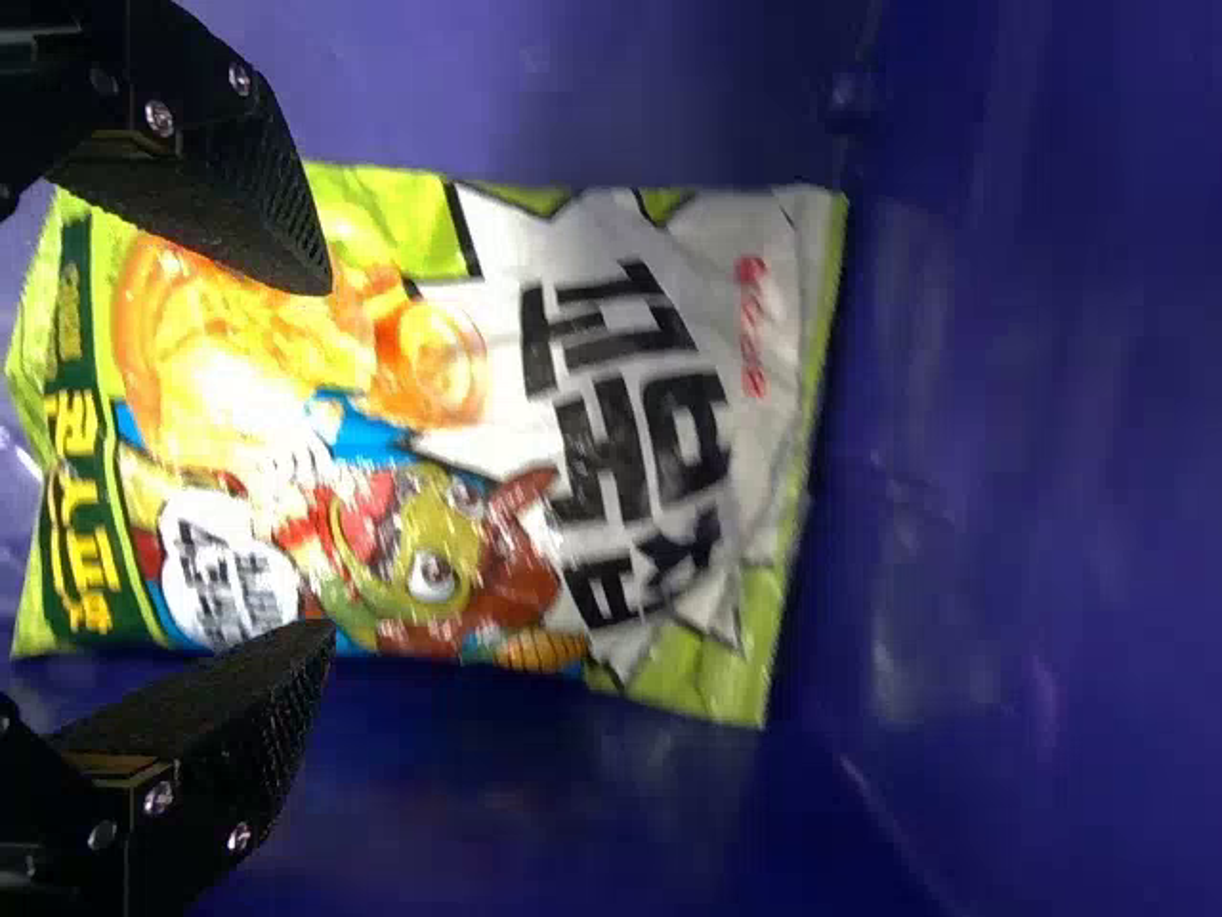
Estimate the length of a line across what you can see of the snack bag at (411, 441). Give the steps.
Real span ≈ 14.1 cm
Opposite edges: (392, 652), (436, 176)
Apparent span = √((436 − 392)² + (652 − 176)²) = 478 px
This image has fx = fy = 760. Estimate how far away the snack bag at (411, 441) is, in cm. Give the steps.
Distance = focal length × real span ÷ apparent span = 760 × 14.1 ÷ 478 = 22.4 cm
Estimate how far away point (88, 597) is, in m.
0.204
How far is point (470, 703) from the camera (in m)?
0.231
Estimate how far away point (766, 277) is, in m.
0.228
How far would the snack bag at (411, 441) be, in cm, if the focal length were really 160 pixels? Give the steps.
Distance = focal length × real span ÷ apparent span = 160 × 14.1 ÷ 478 = 4.7 cm
